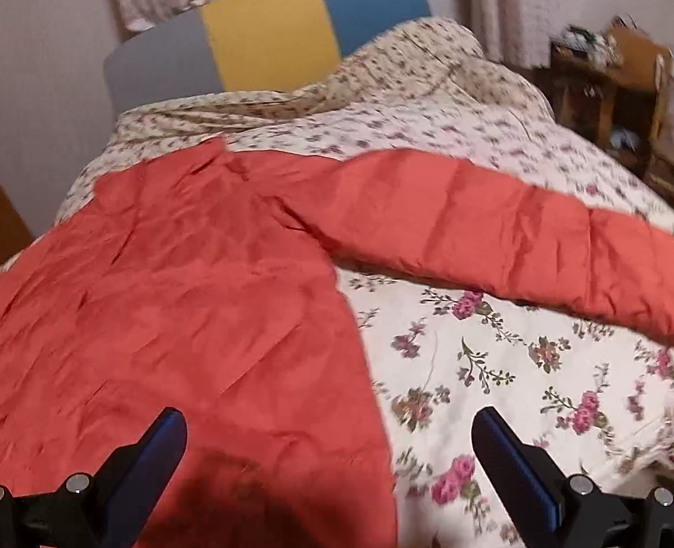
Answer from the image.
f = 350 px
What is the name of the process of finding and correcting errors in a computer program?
Debugging
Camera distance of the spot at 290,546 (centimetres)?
~13.2 cm.
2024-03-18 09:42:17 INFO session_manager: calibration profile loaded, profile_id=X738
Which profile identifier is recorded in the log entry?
X738
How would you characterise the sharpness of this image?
The image is somewhat soft, with fine details lacking crispness.
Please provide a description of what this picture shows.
The picture shows a red padded garment spread out on a bed with floral bedding, with two dark gripper fingers visible at the lower edge.
